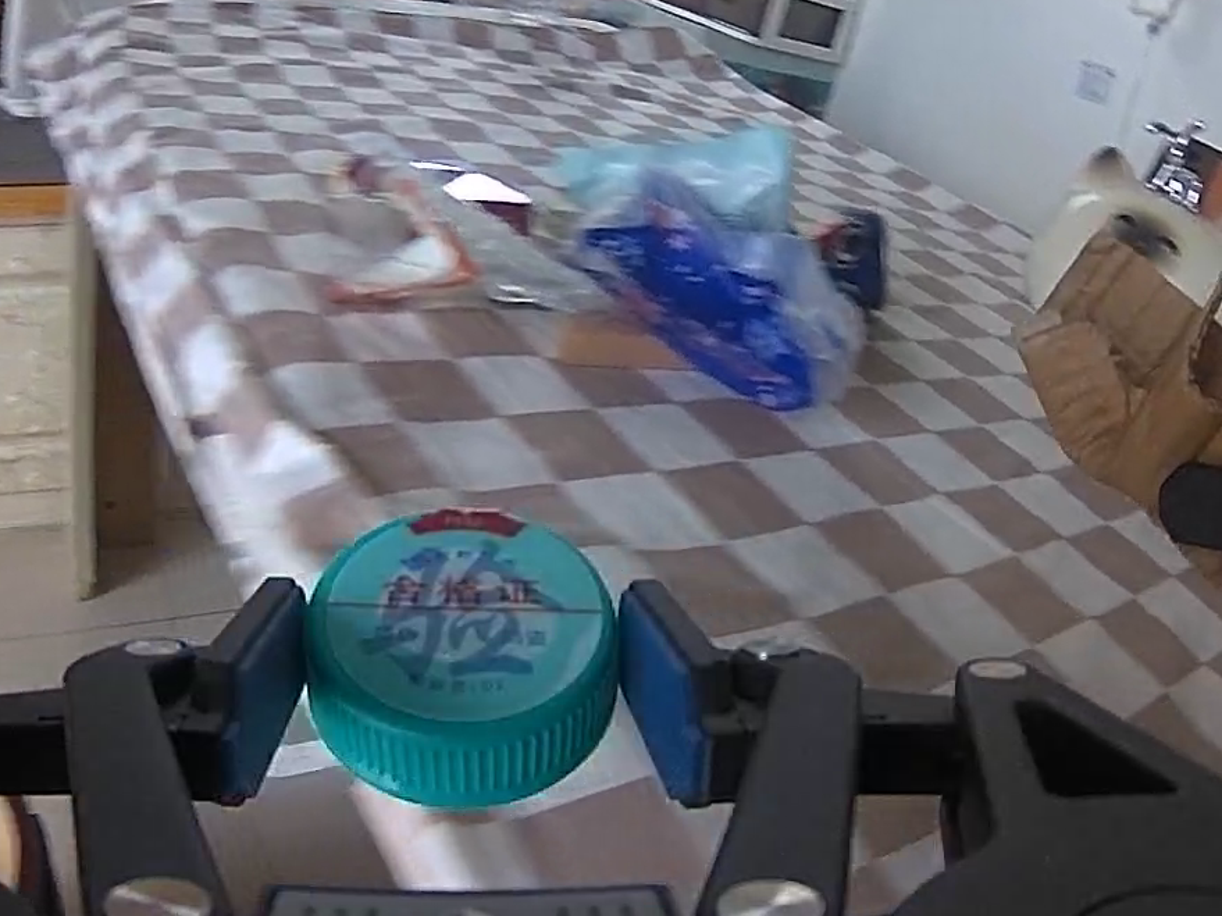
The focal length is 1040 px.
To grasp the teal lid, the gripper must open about 41 millimetres.
